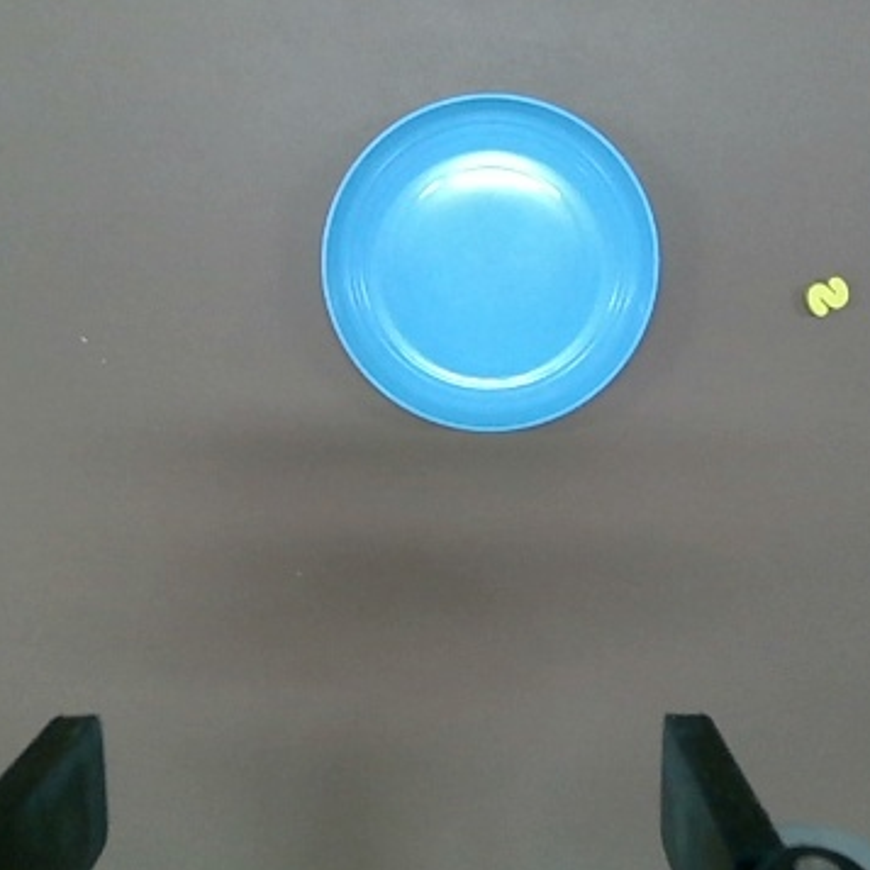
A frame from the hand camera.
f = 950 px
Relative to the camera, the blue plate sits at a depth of 22.4 inches.
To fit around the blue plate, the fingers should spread 7.9 inches.
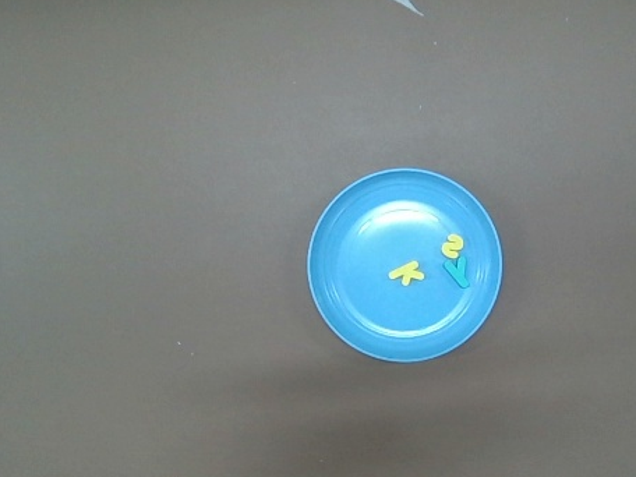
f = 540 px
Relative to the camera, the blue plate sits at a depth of 22.4 inches.
